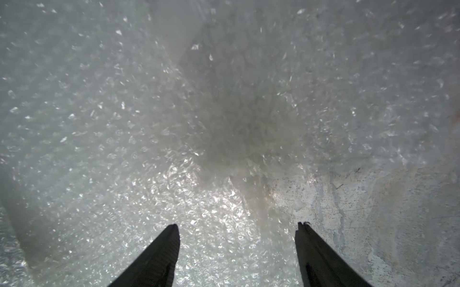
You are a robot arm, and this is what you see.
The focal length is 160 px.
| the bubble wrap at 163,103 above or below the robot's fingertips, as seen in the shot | Above. |
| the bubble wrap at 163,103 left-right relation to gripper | Left. |
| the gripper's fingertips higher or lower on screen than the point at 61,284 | Higher. |
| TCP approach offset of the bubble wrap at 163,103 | 5.2 cm. |
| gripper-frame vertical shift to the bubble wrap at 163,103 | Up by 6.0 cm. |
